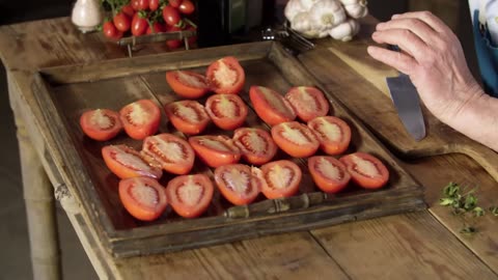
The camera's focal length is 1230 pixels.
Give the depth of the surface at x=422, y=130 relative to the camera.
Roughly 147.2 centimeters

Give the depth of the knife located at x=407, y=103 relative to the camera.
Roughly 152.4 centimeters

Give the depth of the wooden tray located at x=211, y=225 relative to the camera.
Roughly 124.4 centimeters

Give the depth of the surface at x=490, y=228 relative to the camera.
Roughly 130.9 centimeters

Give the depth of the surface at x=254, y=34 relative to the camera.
Roughly 174.7 centimeters

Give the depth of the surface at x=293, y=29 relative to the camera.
Roughly 171.5 centimeters

